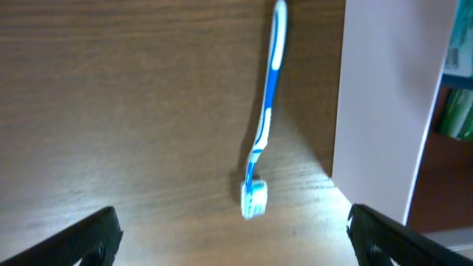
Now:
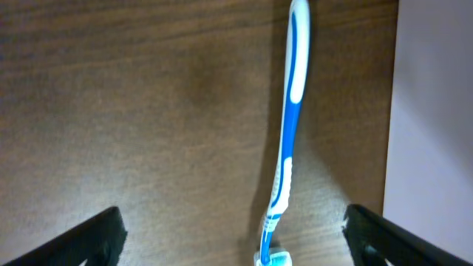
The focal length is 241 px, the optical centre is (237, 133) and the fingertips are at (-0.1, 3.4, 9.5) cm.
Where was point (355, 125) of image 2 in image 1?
[315, 92]
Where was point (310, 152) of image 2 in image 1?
[284, 109]
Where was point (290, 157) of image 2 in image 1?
[270, 107]
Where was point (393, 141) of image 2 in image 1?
[340, 104]
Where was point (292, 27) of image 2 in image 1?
[275, 21]
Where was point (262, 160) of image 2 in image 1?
[250, 112]
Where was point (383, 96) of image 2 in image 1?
[334, 72]
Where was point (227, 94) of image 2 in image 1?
[230, 62]
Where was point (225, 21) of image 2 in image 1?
[233, 13]
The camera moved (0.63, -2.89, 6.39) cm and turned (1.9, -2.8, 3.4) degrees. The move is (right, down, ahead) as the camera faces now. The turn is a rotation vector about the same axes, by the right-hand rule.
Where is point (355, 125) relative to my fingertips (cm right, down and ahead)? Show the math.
In image 1: (315, 92)
Lens distortion: small
With the camera's turn undone = (315, 92) rotated by (-1.9, 2.8, -3.4) degrees = (325, 95)
Shift in x = 325 - 355 = -30 px
Pixels from centre = 325 - 237 = 88 px
Depth = (focal length × move right - pixels from centre × move ahead) / shift = (241 × 0.63 - 88 × 6.39) / (-30) = (151.83 - 562.32) / (-30) = -410.49 / (-30) = 13.7 cm
Right of the camera = (x - centre x) × depth / focal length = (355 - 237) × 13.7 / 241 = 6.7 cm
Down from the camera = (y - centre y) × depth / focal length = (125 - 133) × 13.7 / 241 = -0.5 cm
From the fingertips = (right, down, depth) - fingertips = (6.7, -0.5, 13.7) - (-0.1, 3.4, 9.5) = (6.8, -3.9, 4.2) cm
Between the fingers? no
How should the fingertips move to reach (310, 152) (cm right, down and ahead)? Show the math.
In image 1: (284, 109)
Lens distortion: small
With the camera's turn undone = (284, 109) rotated by (-1.9, 2.8, -3.4) degrees = (295, 114)
Shift in y = 114 - 152 = -38 px
Pixels from centre = 114 - 133 = -19 px
Depth = (focal length × move down - pixels from centre × move ahead) / shift = (241 × (-2.89) - (-19) × 6.39) / (-38) = (-696.49 - (-121.41)) / (-38) = -575.08 / (-38) = 15.1 cm
Right of the camera = (x - centre x) × depth / focal length = (310 - 237) × 15.1 / 241 = 4.6 cm
Down from the camera = (y - centre y) × depth / focal length = (152 - 133) × 15.1 / 241 = 1.2 cm
From the fingertips = (right, down, depth) - fingertips = (4.6, 1.2, 15.1) - (-0.1, 3.4, 9.5) = (4.7, -2.2, 5.6) cm
Between the fingers? no
